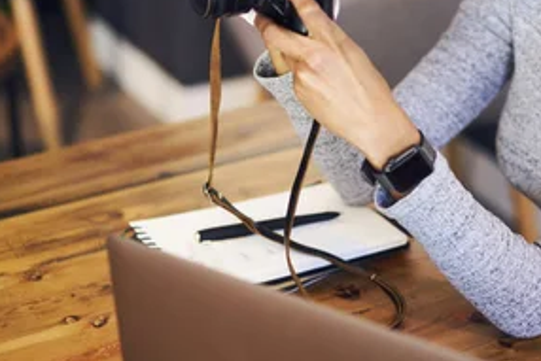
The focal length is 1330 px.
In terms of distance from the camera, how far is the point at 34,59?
314 centimetres

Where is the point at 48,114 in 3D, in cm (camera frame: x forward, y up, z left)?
(320, 16, 53)

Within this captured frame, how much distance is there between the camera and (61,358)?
1226 mm

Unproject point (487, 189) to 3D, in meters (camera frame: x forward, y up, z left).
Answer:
(2.91, -0.02, -0.48)

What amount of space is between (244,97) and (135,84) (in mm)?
380

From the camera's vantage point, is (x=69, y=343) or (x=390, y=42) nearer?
(x=69, y=343)

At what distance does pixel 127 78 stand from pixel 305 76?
2432 millimetres

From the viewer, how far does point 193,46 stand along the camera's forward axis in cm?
320

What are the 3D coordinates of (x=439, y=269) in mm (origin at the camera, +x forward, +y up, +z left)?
(1240, -83, -159)

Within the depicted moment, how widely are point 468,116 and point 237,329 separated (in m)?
0.74

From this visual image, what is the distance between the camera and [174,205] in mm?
1480

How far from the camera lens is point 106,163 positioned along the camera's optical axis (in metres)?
1.58

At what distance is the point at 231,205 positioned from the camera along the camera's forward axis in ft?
4.65

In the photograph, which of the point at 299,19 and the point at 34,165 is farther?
the point at 34,165

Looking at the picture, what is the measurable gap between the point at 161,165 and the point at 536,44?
1.50 feet

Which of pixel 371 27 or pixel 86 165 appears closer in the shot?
pixel 86 165

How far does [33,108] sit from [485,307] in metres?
2.42

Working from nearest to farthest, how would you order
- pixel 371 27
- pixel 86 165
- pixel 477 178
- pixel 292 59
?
pixel 292 59, pixel 86 165, pixel 371 27, pixel 477 178

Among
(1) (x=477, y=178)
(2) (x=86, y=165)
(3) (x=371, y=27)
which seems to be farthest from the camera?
(1) (x=477, y=178)

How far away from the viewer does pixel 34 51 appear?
3138 millimetres

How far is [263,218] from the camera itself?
1.40 m

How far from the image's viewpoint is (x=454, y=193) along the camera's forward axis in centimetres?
119

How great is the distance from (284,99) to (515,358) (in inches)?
14.7
